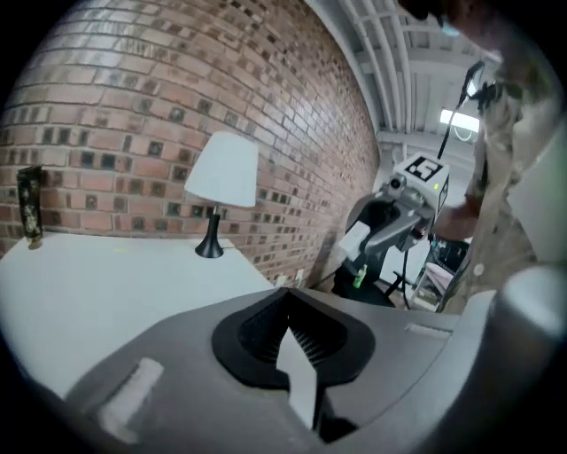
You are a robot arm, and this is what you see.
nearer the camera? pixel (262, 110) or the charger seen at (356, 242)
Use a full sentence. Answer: Comparing how far pixel (262, 110) and the charger seen at (356, 242) are from the camera, the nearer is the charger seen at (356, 242).
